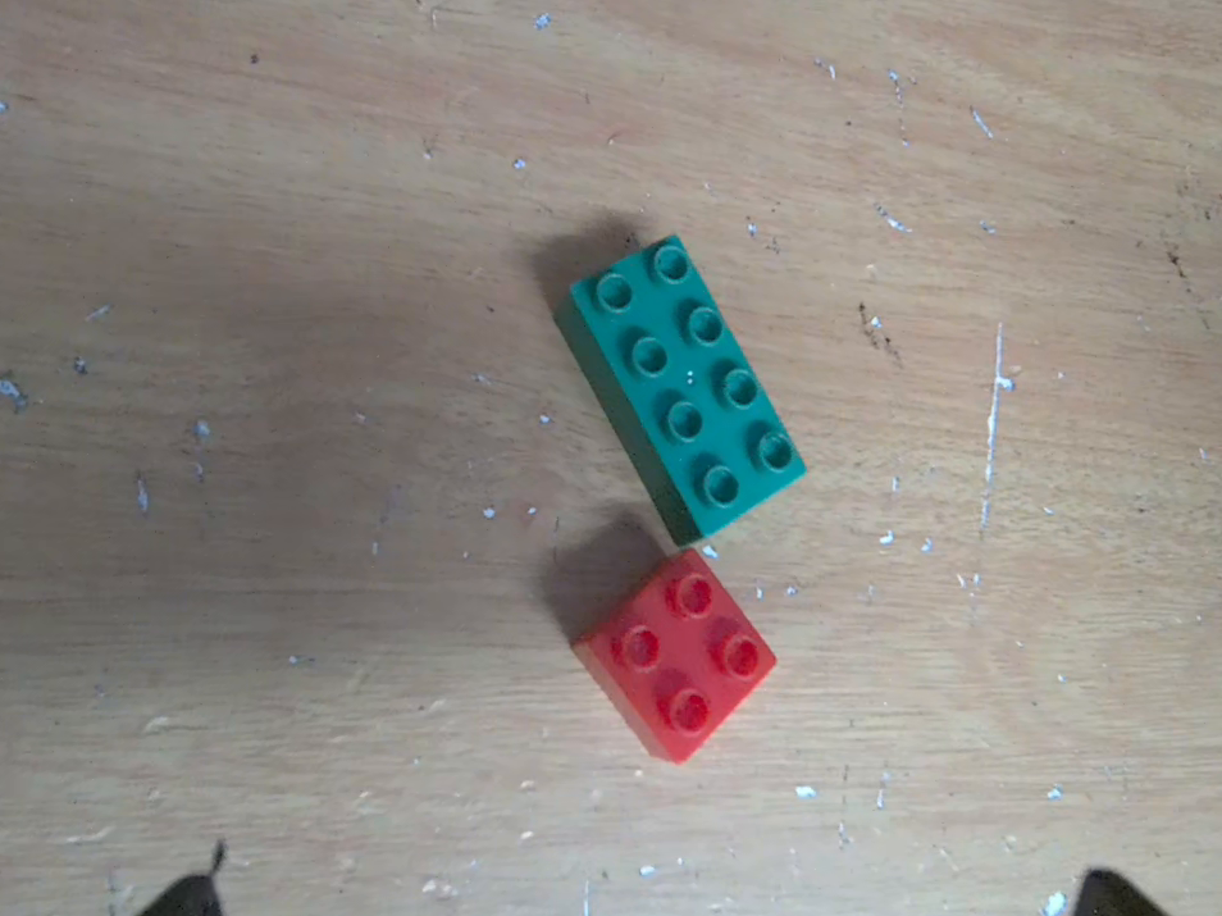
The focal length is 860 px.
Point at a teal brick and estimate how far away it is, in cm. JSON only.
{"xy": [689, 409], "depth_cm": 20.3}
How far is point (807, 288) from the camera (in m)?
0.242
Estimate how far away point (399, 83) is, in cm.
22.2
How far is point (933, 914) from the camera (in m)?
0.212
